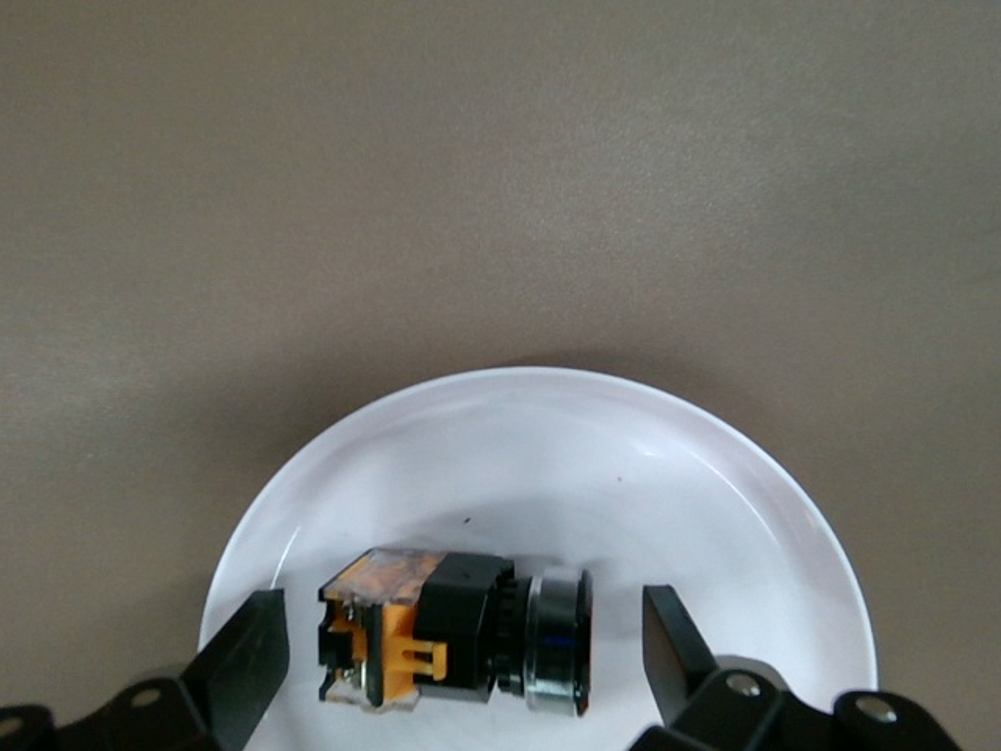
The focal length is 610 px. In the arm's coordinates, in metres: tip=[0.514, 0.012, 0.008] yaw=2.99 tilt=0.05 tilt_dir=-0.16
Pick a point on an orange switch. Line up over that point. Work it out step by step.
Orange switch: pixel (455, 632)
Where the gripper would land: (463, 598)
Error right in the picture ≈ 0.000 m
Error up in the picture ≈ 0.001 m
Picture right, in the arm's axes = (cos(yaw), sin(yaw)) = (cos(2.99), sin(2.99)) = (-0.989, 0.151)
Picture up, in the arm's axes = (-sin(yaw), cos(yaw)) = (-0.151, -0.989)
Move = error right * picture right + error up * picture up = 0.000 * (-0.989, 0.151) + 0.001 * (-0.151, -0.989) = (0.000, -0.001) m
Goal = tip + move = (0.514, 0.012) + (0.000, -0.001) = (0.514, 0.011) m
Length of the move = sqrt(0.000^2 + (-0.001)^2) = 0.001 m
Lined up already (within 0.02 m)? 0.001 < 0.02, so yes
